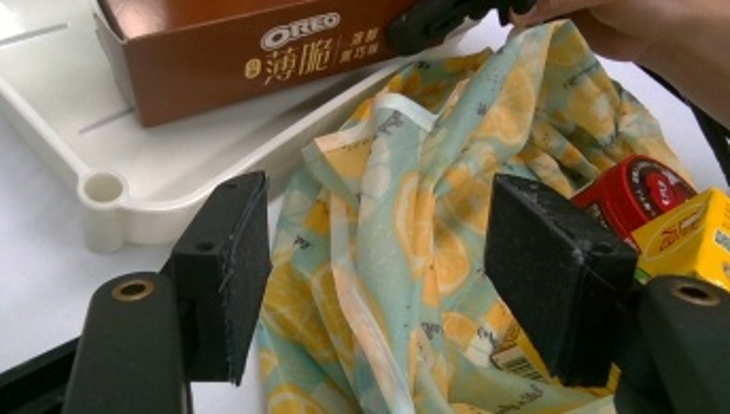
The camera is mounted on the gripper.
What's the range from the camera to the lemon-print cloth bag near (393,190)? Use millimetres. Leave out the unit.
161
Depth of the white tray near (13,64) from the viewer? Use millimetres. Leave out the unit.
206
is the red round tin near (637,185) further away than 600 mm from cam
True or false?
False
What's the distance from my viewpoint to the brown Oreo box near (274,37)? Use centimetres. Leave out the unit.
22.0
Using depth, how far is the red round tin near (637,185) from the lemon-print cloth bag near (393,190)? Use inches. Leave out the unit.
5.9
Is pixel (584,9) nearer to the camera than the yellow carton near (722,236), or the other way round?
yellow carton near (722,236)
